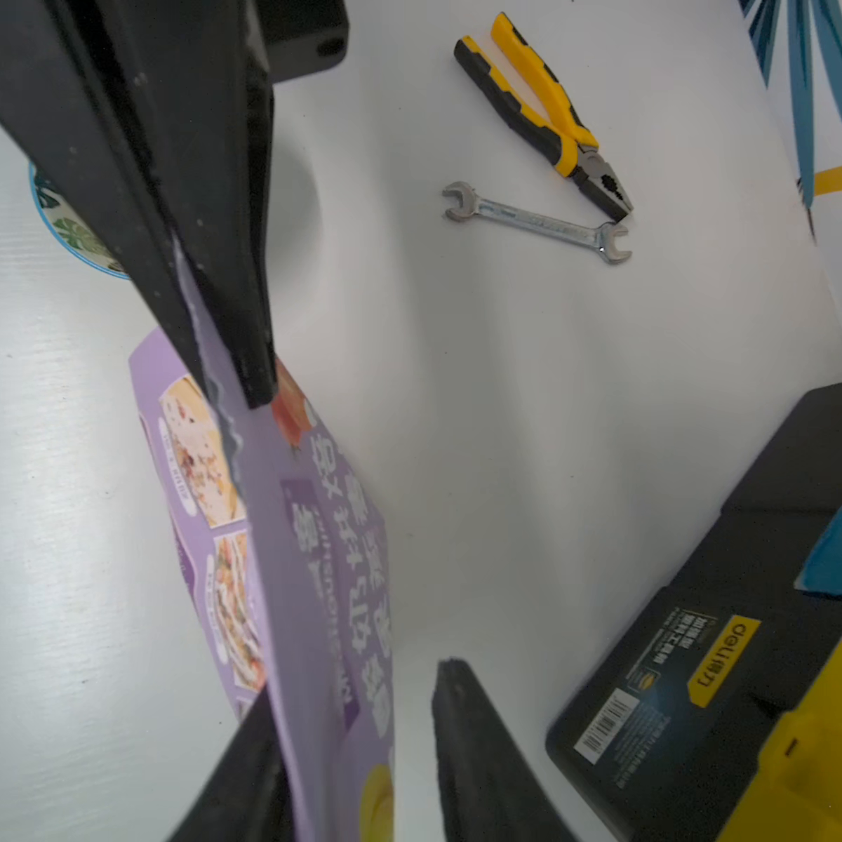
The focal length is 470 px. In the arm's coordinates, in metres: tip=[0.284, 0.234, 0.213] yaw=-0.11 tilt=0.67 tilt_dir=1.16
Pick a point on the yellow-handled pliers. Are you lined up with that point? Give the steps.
Yellow-handled pliers: at (561, 138)
Spot straight below the gripper: (297, 562)
Error right in the picture ≈ 0.185 m
Error up in the picture ≈ 0.285 m
Picture right, in the arm's axes = (cos(yaw), sin(yaw)) = (cos(-0.11), sin(-0.11)) = (0.994, -0.110)
Picture up, in the arm's axes = (-sin(yaw), cos(yaw)) = (0.110, 0.994)
Move = error right × picture right + error up × picture up = 0.185 × (0.994, -0.110) + 0.285 × (0.110, 0.994) = (0.215, 0.263) m
Goal = tip + move = (0.284, 0.234) + (0.215, 0.263) = (0.499, 0.497) m
Distance to move = √(0.215² + 0.263²) = 0.340 m
Lined up (within 0.02 m)? 0.340 ≥ 0.02, so no
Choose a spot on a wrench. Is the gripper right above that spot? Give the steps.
Wrench: at (473, 205)
Spot straight below the gripper: (297, 562)
Error right in the picture ≈ 0.118 m
Error up in the picture ≈ 0.233 m
Picture right, in the arm's axes = (cos(yaw), sin(yaw)) = (cos(-0.11), sin(-0.11)) = (0.994, -0.110)
Picture up, in the arm's axes = (-sin(yaw), cos(yaw)) = (0.110, 0.994)
Move = error right × picture right + error up × picture up = 0.118 × (0.994, -0.110) + 0.233 × (0.110, 0.994) = (0.143, 0.219) m
Goal = tip + move = (0.284, 0.234) + (0.143, 0.219) = (0.427, 0.453) m
Distance to move = √(0.143² + 0.219²) = 0.262 m
Lined up (within 0.02 m)? 0.262 ≥ 0.02, so no
